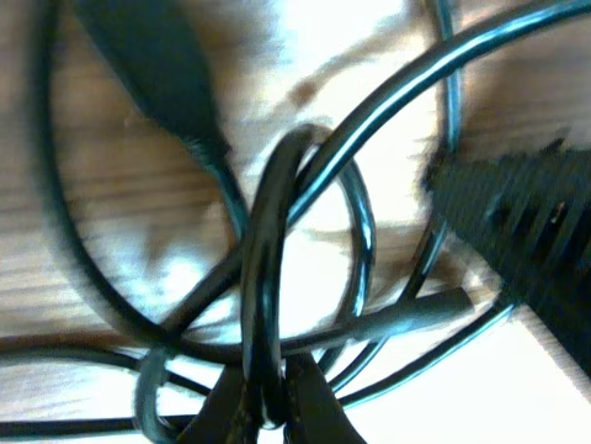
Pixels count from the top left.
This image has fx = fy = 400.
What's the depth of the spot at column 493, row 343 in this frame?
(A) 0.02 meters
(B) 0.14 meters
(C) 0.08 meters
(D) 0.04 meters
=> (B) 0.14 meters
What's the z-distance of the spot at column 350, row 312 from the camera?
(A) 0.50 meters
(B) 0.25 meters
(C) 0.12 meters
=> (C) 0.12 meters
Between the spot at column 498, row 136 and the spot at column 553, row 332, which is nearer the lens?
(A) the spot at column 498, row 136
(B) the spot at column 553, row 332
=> (B) the spot at column 553, row 332
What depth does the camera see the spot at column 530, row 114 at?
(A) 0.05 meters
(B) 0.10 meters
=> (B) 0.10 meters
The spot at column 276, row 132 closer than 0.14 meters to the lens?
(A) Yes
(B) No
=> (A) Yes
